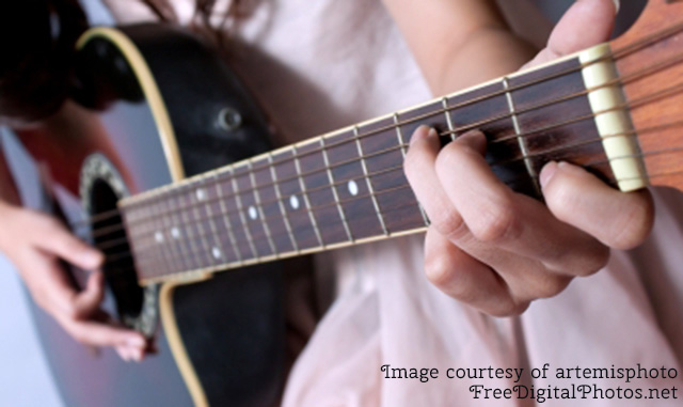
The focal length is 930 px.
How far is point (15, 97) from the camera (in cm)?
64.7
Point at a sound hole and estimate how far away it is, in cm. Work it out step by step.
Location: (115, 251)
Endpoints: (96, 179), (132, 318)
Span in the image = sqrt((132 - 96)^2 + (318 - 179)^2) = 144 px
Real span ≈ 9.8 cm
Depth = focal length * real span / span in the image = 930 * 9.8 / 144 = 63.3 cm
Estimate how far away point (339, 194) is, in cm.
44.2
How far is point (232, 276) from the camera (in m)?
0.571
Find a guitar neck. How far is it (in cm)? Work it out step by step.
Location: (371, 173)
Endpoints: (132, 246), (623, 100)
Span in the image = sqrt((623 - 132)^2 + (246 - 100)^2) = 512 px
Real span ≈ 23.7 cm
Depth = focal length * real span / span in the image = 930 * 23.7 / 512 = 43.0 cm
